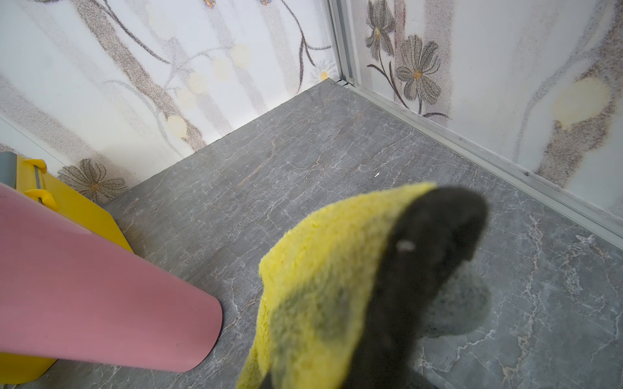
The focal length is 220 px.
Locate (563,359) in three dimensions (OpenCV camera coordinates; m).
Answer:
(0.166, 0.108, 0.147)

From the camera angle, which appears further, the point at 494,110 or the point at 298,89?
the point at 298,89

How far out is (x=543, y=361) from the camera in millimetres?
149

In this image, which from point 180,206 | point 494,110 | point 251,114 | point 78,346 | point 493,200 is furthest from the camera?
point 251,114

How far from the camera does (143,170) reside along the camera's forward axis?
476 millimetres

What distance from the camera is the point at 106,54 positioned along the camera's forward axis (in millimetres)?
367

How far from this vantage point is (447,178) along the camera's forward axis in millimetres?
262

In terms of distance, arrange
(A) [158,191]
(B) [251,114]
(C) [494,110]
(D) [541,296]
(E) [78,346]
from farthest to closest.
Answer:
(B) [251,114] > (A) [158,191] > (C) [494,110] > (D) [541,296] > (E) [78,346]

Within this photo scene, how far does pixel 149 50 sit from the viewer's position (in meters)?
0.386

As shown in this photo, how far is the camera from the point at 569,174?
0.250 m

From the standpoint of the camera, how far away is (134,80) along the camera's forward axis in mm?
398

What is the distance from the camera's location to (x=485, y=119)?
30.6 cm

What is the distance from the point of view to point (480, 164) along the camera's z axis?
264mm

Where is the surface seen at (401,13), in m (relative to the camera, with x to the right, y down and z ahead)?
(0.133, -0.253, 0.339)

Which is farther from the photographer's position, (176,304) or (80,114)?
(80,114)

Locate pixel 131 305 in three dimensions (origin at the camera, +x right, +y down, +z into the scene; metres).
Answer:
(-0.124, 0.073, 0.147)

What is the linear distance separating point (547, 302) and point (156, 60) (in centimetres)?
59.9

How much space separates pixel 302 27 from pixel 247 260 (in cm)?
44.1

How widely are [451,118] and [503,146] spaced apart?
0.084m

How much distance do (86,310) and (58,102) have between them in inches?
17.47

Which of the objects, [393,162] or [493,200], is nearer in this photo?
[493,200]

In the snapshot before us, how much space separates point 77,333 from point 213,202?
0.766 feet

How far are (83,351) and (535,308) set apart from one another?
31.3cm
